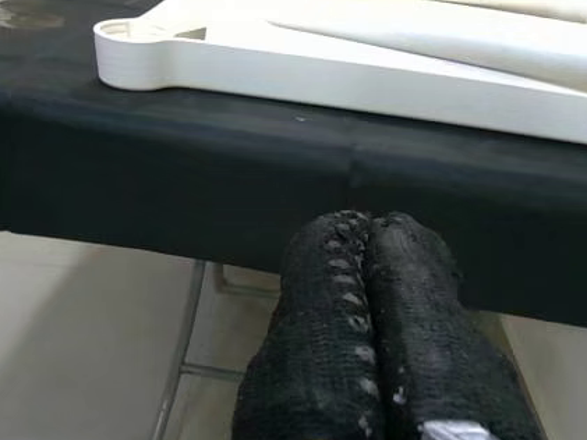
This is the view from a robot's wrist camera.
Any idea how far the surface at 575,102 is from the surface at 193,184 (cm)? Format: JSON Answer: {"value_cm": 24.0}
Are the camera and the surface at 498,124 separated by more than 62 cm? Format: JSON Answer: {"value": false}
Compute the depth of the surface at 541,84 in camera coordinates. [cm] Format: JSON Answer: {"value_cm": 36.7}
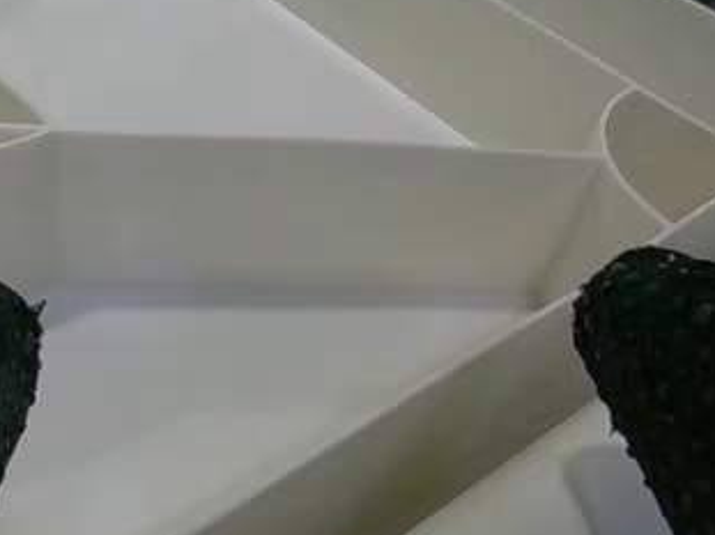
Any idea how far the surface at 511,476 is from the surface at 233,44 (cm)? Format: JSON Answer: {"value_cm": 15.1}
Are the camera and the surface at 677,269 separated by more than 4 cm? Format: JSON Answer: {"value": true}
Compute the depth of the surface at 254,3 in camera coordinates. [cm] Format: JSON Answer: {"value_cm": 26.0}
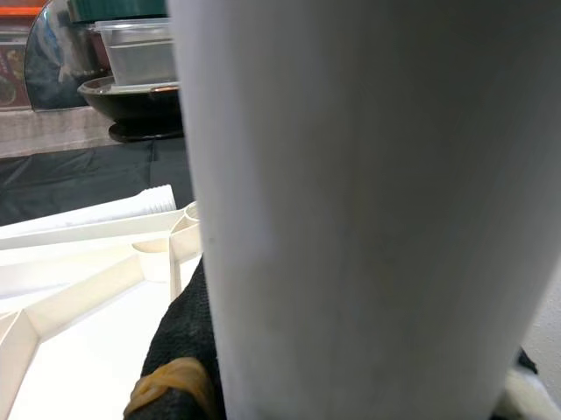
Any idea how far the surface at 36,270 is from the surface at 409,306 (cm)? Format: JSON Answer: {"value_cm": 34.2}
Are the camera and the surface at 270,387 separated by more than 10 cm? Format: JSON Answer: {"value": false}
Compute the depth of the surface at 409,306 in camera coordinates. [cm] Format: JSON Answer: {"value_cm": 5.3}
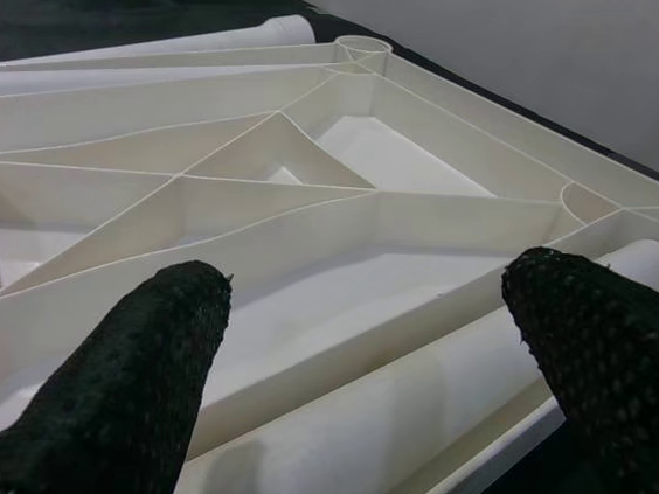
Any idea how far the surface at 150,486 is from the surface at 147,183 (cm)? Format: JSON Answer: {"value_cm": 17.5}
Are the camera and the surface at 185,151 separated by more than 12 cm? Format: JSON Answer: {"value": true}
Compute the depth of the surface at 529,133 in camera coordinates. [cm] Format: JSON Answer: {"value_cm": 32.9}
